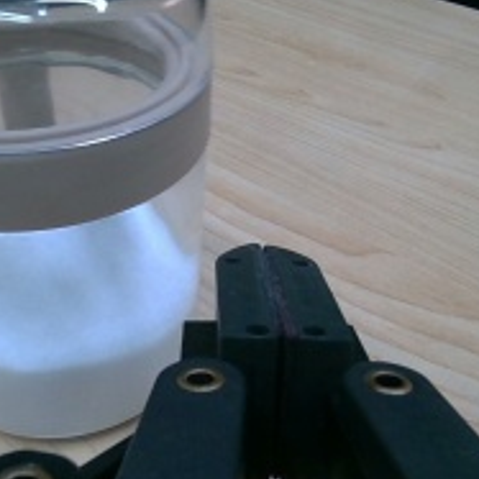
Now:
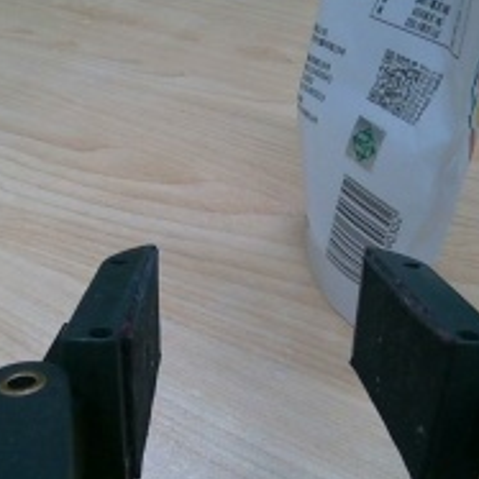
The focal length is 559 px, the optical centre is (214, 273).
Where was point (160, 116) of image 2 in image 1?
[429, 209]
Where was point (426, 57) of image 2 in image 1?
out of view
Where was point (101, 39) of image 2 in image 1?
[333, 89]
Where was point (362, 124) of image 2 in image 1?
out of view
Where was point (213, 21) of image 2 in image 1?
[454, 71]
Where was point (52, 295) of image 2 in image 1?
out of view
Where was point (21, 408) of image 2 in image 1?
on the gripper
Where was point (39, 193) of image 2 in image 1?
hidden
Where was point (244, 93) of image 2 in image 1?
out of view
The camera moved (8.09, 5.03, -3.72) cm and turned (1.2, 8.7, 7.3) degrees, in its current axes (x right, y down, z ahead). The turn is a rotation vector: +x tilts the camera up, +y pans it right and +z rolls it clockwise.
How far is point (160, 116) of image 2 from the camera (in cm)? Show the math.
In image 1: (429, 209)
Lens distortion: small
With the camera's turn undone = (429, 209) rotated by (-1.2, -8.7, -7.3) degrees = (328, 203)
Shift in x = 328 - 160 = 168 px
Pixels from centre = 328 - 214 = 114 px
Depth = (focal length · move right - pixels from centre · move ahead) / shift = (559 · 8.09 - 114 · (-3.72)) / 168 = (4522.31 - (-424.08)) / 168 = 4946.39 / 168 = 29.4 cm
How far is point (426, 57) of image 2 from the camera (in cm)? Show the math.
In image 1: out of view, so can't triangulate
Depth ≈ 14.3 cm
